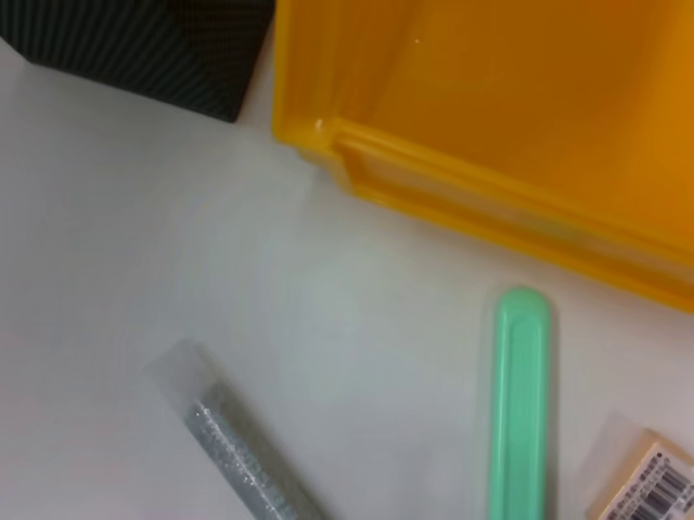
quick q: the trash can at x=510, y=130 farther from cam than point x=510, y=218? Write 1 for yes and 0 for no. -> 1
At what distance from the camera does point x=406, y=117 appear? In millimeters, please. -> That's 207 mm.
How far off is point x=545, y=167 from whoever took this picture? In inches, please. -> That's 8.0 in.
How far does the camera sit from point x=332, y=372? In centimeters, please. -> I'd say 19.9 cm.
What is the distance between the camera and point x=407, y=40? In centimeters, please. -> About 20.7 cm.
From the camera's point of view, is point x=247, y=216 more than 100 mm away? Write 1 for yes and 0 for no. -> 1
